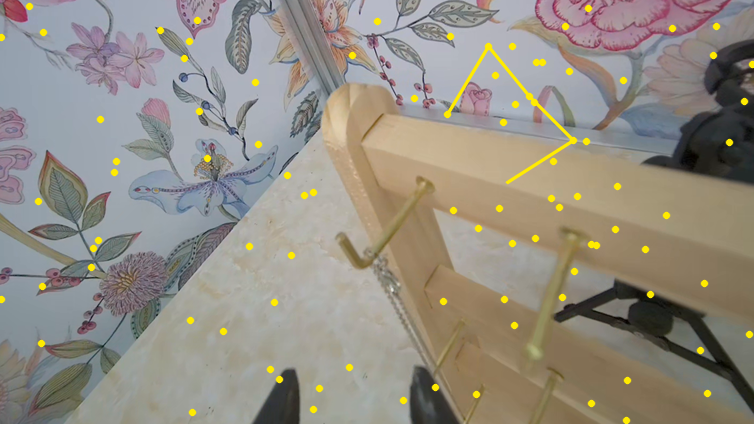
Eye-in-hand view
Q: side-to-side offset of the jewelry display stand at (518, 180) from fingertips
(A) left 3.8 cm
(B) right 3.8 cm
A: (B)
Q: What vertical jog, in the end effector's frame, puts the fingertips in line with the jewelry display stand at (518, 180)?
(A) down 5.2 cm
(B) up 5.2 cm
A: (B)
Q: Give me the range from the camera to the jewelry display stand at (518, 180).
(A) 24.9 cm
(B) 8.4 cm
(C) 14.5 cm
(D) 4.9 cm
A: (B)
